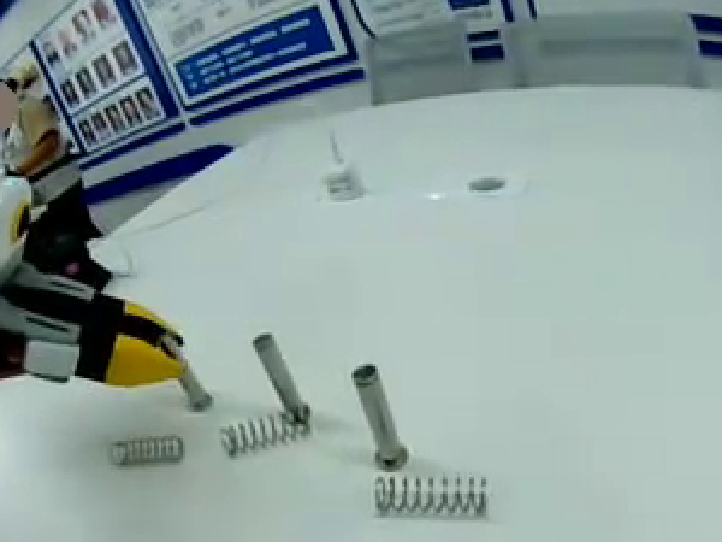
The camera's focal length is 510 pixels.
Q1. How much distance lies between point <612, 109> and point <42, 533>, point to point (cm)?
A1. about 89.8cm

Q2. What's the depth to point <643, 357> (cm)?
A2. about 25.5cm

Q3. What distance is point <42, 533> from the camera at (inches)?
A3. about 9.5in

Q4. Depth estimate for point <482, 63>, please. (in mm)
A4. about 2050mm

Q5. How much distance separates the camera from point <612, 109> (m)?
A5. about 0.730m

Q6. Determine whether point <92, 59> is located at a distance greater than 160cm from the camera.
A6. yes

